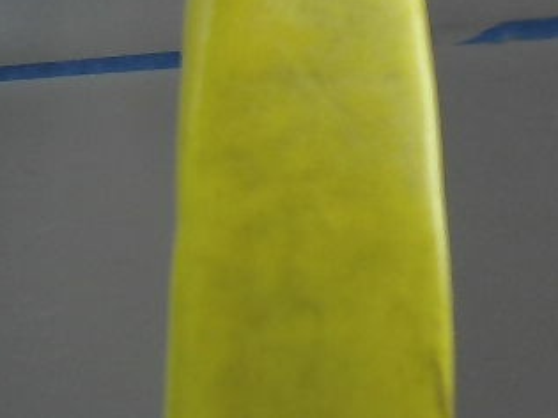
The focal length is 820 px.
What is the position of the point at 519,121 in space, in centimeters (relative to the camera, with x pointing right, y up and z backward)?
(11.0, 4.1, -38.4)

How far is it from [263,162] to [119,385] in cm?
37.7

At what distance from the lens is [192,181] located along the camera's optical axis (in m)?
0.13

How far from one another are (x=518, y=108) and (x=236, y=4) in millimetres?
282

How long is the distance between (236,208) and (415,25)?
4.4 cm

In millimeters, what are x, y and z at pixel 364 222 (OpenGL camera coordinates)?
(13, -2, -125)

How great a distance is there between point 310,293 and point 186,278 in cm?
2.1

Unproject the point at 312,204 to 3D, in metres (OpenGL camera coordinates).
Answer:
(0.005, 0.001, -0.123)

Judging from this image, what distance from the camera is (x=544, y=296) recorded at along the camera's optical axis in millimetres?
373

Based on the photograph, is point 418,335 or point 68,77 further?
point 68,77

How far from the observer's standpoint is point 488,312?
38.3 centimetres

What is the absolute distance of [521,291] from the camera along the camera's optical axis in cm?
37.7

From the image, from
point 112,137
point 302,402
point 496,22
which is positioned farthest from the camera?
point 112,137

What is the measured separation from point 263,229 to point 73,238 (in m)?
0.40

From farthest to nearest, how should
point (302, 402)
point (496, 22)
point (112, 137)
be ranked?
point (112, 137)
point (496, 22)
point (302, 402)

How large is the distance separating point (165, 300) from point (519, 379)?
193 mm

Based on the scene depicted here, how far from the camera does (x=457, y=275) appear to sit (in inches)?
15.39

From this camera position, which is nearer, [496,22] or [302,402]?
[302,402]

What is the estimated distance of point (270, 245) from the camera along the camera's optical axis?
12.3 centimetres

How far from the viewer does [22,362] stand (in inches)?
20.09

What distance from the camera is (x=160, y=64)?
48.3cm

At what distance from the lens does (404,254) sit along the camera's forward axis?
0.13 metres
